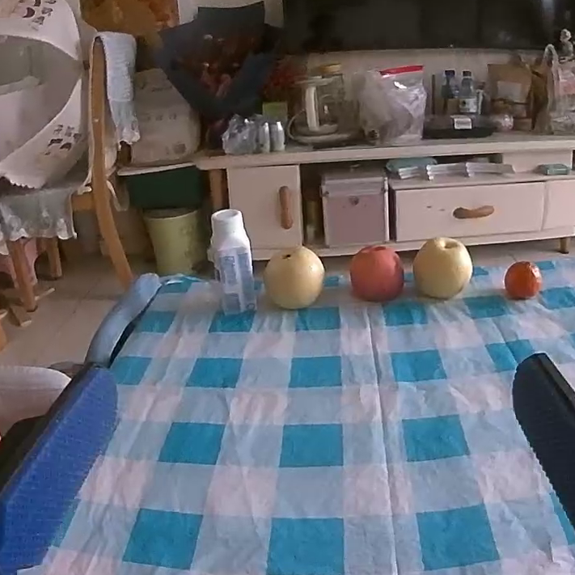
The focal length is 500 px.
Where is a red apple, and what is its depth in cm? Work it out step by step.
Position in the image: (377, 278)
Edge pixels: (376, 246), (376, 302)
Span in pixels = 302 - 246 = 56 px
Real span: about 7.4 cm
Distance = focal length * real span / span in pixels = 500 * 7.4 / 56 = 66.1 cm
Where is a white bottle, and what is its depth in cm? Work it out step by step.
Position in the image: (229, 249)
Edge pixels: (225, 210), (237, 312)
Span in pixels = sqrt((237 - 225)^2 + (312 - 210)^2) = 103 px
Real span: about 13.8 cm
Distance = focal length * real span / span in pixels = 500 * 13.8 / 103 = 67.0 cm
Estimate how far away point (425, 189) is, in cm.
162.7
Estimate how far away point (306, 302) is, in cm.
64.7
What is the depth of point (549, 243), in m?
1.76
